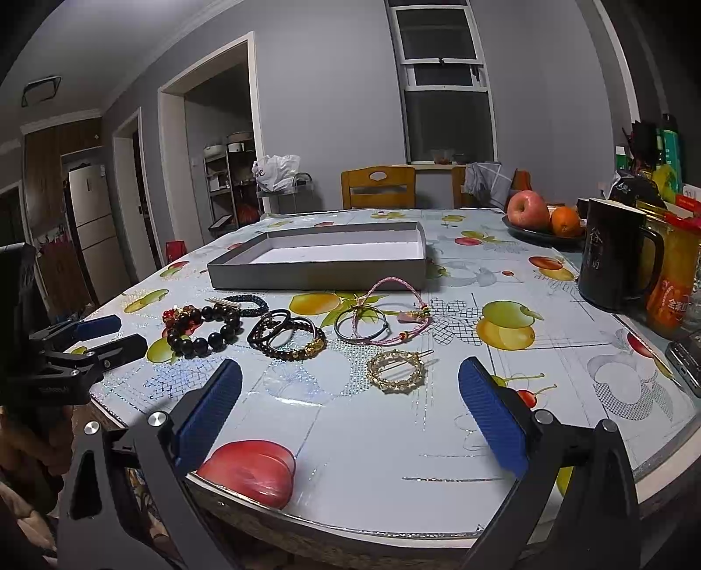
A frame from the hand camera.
What distance is the point at (482, 121) from the camera at (cm)? Number only.
121.1

What distance is the point at (197, 479) from the camera at (cm)? Number only.
10.0

What distance is the point at (317, 200) from the camera at (cm)? Number only.
163.5

What distance is the point at (442, 163) from the camera at (cm)? Number only.
133.6

What distance is the point at (526, 98) from the camera at (cm)? Number only.
99.1

What distance is the point at (380, 385) from the camera at (cm)? Number only.
17.2

Range to the point at (117, 319) (cm)? Number only.
20.9

